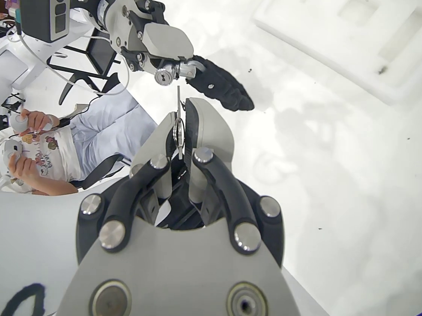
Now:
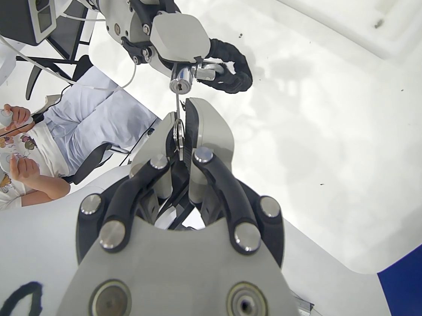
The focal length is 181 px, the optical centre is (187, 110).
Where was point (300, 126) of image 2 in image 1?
[301, 163]
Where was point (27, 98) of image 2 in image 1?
[59, 103]
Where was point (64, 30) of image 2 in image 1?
[101, 49]
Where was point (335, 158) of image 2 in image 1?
[336, 202]
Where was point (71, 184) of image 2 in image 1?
[79, 189]
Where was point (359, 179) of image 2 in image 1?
[360, 228]
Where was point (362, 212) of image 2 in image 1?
[361, 265]
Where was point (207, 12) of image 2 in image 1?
[222, 47]
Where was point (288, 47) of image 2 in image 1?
[293, 85]
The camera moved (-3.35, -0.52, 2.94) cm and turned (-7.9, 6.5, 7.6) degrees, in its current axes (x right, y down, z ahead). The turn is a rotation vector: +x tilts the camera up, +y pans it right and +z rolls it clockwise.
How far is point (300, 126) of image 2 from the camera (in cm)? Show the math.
Match in image 1: (301, 163)
Lens distortion: too large to triangulate
Depth ~ 36.7 cm
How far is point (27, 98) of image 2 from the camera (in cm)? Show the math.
Match in image 1: (59, 103)
Lens distortion: too large to triangulate
Depth ~ 86.4 cm
